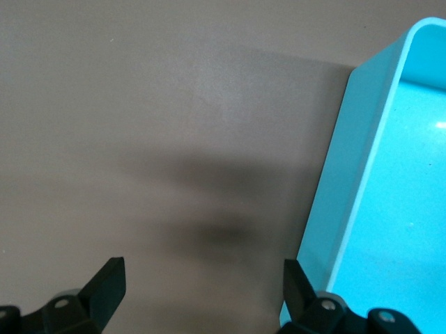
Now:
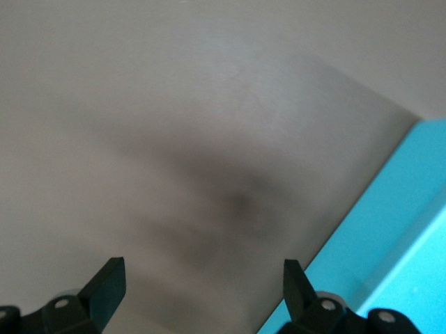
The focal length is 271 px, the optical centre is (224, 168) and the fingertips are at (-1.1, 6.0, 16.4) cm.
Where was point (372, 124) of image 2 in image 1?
[312, 86]
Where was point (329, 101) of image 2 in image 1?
[266, 80]
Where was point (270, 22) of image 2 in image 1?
[190, 31]
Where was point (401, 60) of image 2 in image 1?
[315, 23]
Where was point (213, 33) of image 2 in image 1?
[146, 57]
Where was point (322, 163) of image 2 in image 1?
[281, 136]
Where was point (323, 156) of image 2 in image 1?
[279, 129]
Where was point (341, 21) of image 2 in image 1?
[251, 8]
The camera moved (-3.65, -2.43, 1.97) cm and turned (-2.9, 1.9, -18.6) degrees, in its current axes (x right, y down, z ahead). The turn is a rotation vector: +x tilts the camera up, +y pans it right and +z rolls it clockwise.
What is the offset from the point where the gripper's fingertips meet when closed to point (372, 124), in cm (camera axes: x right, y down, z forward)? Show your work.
In image 1: (312, 86)
Lens distortion: small
With the camera's turn undone = (312, 86) rotated by (2.9, -1.9, 18.6) degrees = (327, 103)
Disparity in x = 327 - 372 = -45 px
Pixels from centre = 327 - 224 = 103 px
Depth = (focal length × move right - pixels from centre × move ahead) / disparity = (271 × (-3.65) - 103 × 1.97) / (-45) = (-989.15 - 202.91) / (-45) = -1192.06 / (-45) = 26.5 cm
Right of the camera ≈ 14.7 cm
Down from the camera ≈ -4.3 cm
From the fingertips = (right, down, depth) - fingertips = (14.7, -4.3, 26.5) - (-1.1, 6.0, 16.4) = (15.8, -10.3, 10.1) cm
If I closed now, would that point be between the fingertips? no
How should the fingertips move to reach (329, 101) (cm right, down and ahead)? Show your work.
In image 1: (266, 80)
Lens distortion: small
With the camera's turn undone = (266, 80) rotated by (2.9, -1.9, 18.6) degrees = (286, 82)
Disparity in x = 286 - 329 = -43 px
Pixels from centre = 286 - 224 = 62 px
Depth = (focal length × move right - pixels from centre × move ahead) / disparity = (271 × (-3.65) - 62 × 1.97) / (-43) = (-989.15 - 122.14) / (-43) = -1111.29 / (-43) = 25.8 cm
Right of the camera = (x - centre x) × depth / focal length = (329 - 224) × 25.8 / 271 = 10.0 cm
Down from the camera = (y - centre y) × depth / focal length = (101 - 168) × 25.8 / 271 = -6.4 cm
From the fingertips = (right, down, depth) - fingertips = (10.0, -6.4, 25.8) - (-1.1, 6.0, 16.4) = (11.1, -12.4, 9.4) cm
If I closed now, would that point be between the fingertips? no
